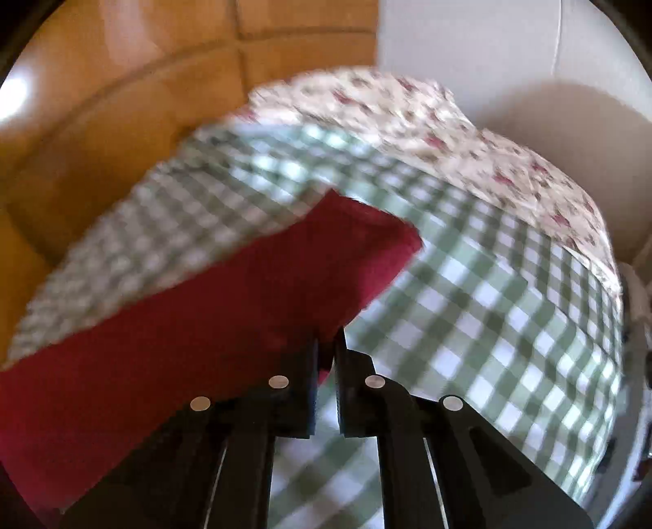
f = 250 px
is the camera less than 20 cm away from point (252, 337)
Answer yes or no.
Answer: yes
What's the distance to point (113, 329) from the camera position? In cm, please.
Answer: 12.8
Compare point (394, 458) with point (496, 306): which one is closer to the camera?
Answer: point (394, 458)
